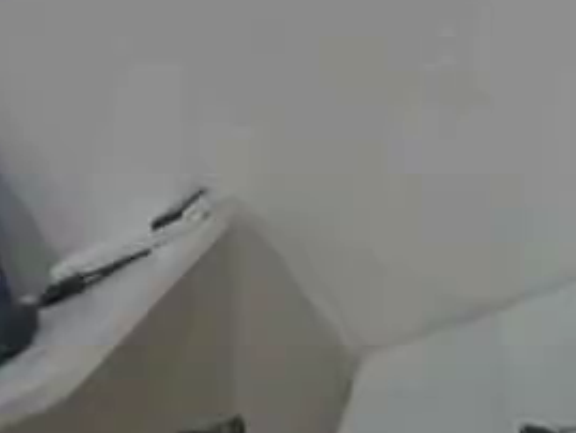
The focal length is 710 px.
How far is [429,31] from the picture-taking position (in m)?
0.626

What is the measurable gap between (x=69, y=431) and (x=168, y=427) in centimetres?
12.7

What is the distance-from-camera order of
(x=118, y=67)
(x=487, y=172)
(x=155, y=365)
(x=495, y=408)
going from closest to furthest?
(x=495, y=408) → (x=487, y=172) → (x=118, y=67) → (x=155, y=365)

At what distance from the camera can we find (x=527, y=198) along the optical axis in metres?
0.641

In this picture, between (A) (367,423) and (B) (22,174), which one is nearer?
(A) (367,423)

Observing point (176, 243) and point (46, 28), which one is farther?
point (46, 28)

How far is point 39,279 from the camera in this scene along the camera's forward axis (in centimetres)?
79.7

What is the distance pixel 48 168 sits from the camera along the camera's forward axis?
0.760m

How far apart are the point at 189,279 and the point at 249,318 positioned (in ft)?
0.244

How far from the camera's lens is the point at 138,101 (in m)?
0.715

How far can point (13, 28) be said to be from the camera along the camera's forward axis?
0.727 metres

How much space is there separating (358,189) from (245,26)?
182 millimetres

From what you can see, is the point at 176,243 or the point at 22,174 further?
the point at 22,174

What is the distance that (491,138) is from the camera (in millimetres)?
636

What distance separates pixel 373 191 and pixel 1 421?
1.266ft

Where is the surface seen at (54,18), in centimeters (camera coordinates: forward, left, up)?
(71.2, 22.0, 18.7)

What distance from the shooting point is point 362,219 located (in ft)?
2.260

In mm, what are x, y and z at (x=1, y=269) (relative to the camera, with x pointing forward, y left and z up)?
(739, 286, -54)

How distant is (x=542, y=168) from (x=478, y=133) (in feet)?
0.218

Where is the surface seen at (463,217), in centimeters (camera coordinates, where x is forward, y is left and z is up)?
(66.2, -16.8, -0.1)

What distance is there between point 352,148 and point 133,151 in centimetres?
22.1

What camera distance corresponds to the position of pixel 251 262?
28.72 inches

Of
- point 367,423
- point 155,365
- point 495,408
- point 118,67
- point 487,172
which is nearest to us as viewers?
point 495,408
